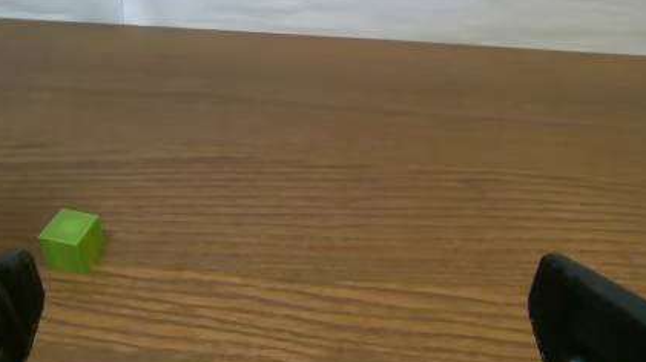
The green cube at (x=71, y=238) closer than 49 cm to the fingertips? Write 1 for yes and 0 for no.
1
